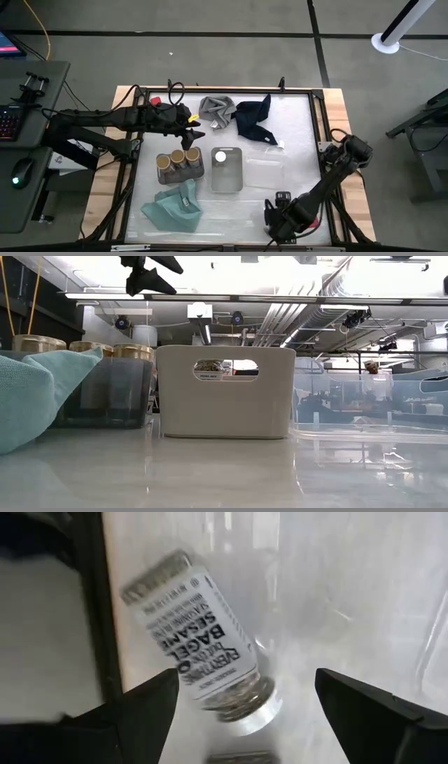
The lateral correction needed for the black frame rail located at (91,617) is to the left.
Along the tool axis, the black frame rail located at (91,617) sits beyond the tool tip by 2.7 inches.
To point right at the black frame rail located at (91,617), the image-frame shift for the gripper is up.
